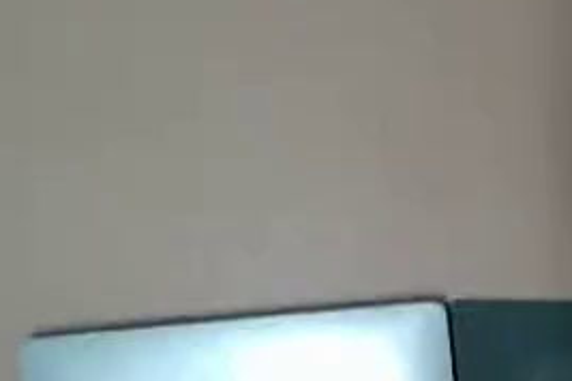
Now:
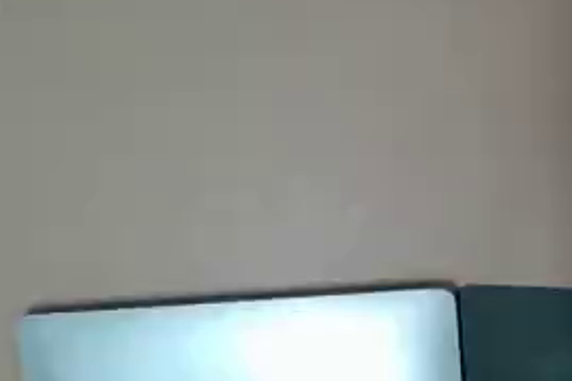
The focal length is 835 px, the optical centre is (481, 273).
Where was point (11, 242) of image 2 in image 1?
[16, 268]
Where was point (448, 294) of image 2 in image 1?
[440, 309]
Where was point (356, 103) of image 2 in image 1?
[348, 126]
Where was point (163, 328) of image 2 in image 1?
[163, 348]
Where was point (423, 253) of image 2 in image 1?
[415, 269]
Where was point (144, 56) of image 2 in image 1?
[146, 86]
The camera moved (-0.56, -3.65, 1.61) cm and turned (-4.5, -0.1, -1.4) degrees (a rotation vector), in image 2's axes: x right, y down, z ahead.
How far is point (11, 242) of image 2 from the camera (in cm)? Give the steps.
In image 1: (16, 268)
Lens distortion: small
With the camera's turn undone = (16, 268) rotated by (4.5, 0.1, 1.4) degrees = (17, 191)
Shift in y = 191 - 242 = -51 px
Pixels from centre = 191 - 273 = -82 px
Depth = (focal length * move down - pixels from centre * move ahead) / shift = (835 * (-3.65) - (-82) * 1.61) / (-51) = (-3047.75 - (-132.02)) / (-51) = -2915.73 / (-51) = 57.2 cm
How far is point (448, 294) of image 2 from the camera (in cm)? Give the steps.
In image 1: (440, 309)
Lens distortion: small
With the camera's turn undone = (440, 309) rotated by (4.5, 0.1, 1.4) degrees = (441, 242)
Shift in y = 242 - 294 = -52 px
Pixels from centre = 242 - 273 = -31 px
Depth = (focal length * move down - pixels from centre * move ahead) / shift = (835 * (-3.65) - (-31) * 1.61) / (-52) = (-3047.75 - (-49.91)) / (-52) = -2997.84 / (-52) = 57.7 cm
